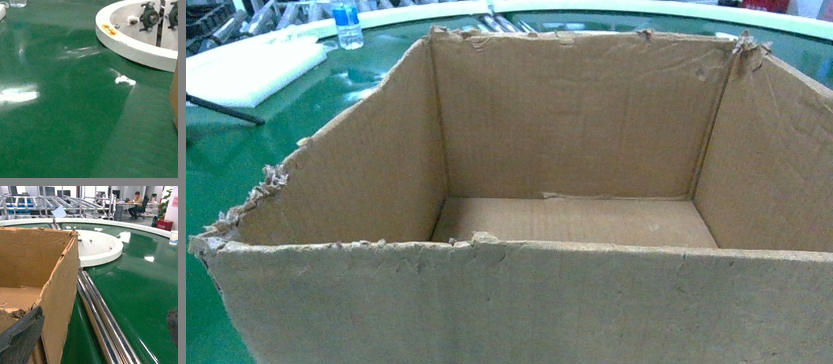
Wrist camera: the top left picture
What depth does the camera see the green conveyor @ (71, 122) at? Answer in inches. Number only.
19.6
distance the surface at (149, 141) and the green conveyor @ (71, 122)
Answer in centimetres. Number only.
12.7
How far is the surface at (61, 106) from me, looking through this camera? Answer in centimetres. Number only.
54.4
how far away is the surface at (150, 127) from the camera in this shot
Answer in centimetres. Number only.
48.6
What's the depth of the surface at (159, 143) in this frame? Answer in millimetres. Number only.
451
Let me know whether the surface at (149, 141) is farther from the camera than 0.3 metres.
yes
